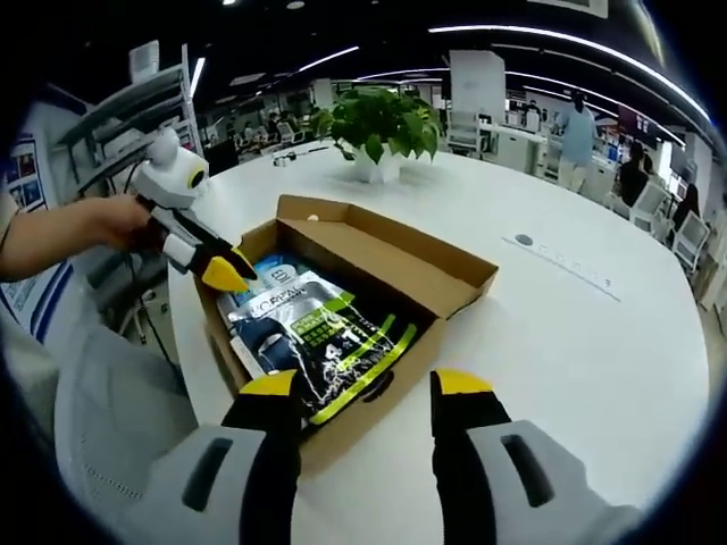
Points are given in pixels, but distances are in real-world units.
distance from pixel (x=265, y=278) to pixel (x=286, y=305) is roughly 10.5 centimetres
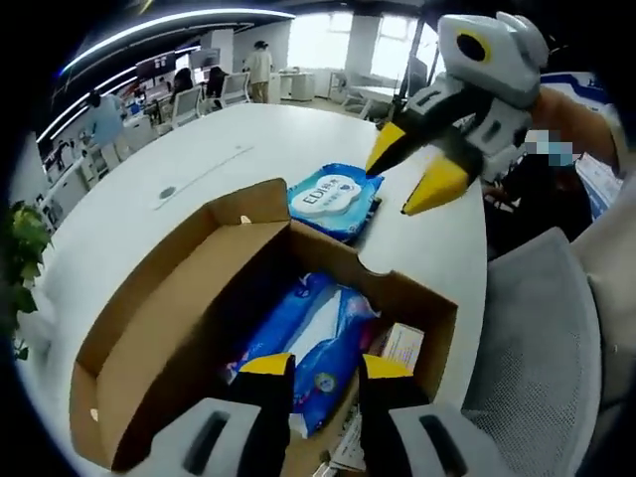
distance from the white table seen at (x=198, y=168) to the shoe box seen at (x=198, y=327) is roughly 42.7 centimetres
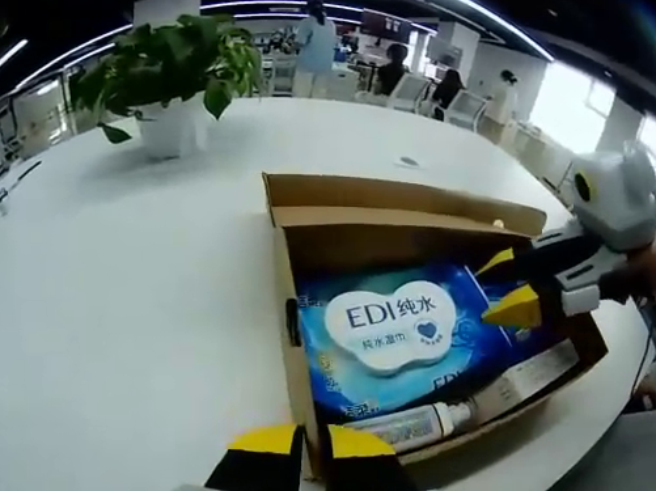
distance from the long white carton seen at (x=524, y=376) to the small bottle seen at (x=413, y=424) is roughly 9.3 centimetres
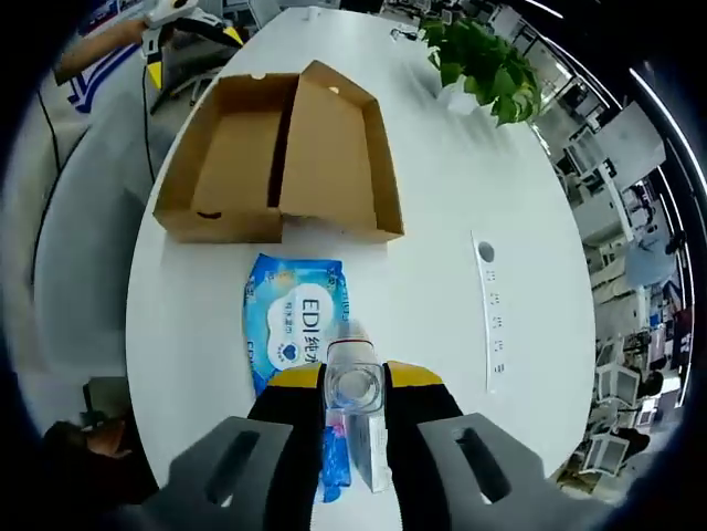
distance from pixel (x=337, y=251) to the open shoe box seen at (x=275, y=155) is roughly 19.1 centimetres
